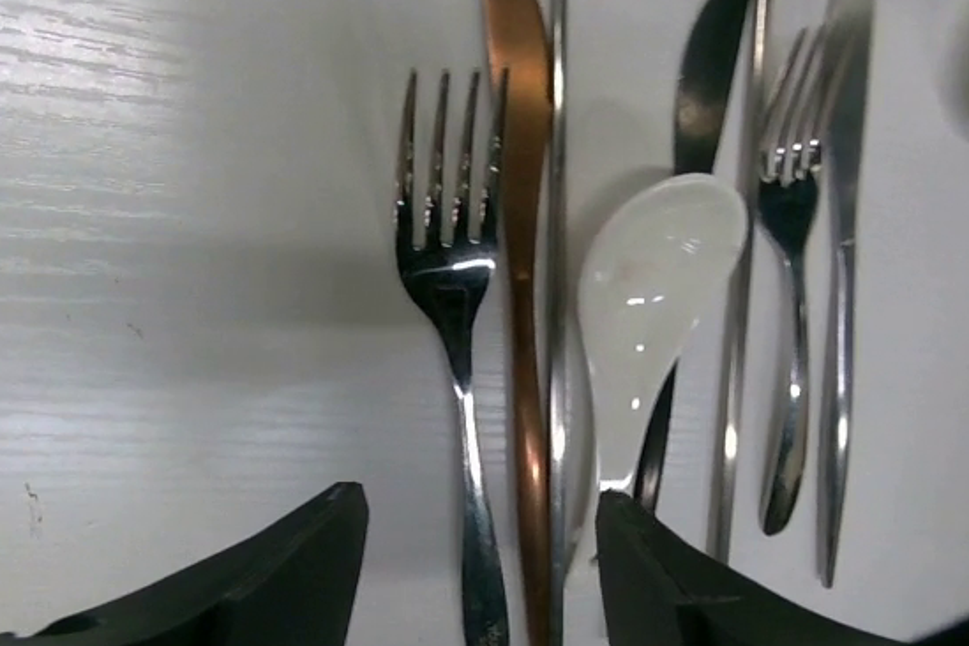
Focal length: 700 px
Prompt: If the image were spun a whole turn in its own plane, would the copper knife at (516, 30) lie to the left or right of the white ceramic spoon at (662, 260)?
Response: left

Prompt: If a grasp were aimed at the exact centre of this view, on which side of the white ceramic spoon at (662, 260) would the gripper close, left or right?
Response: left

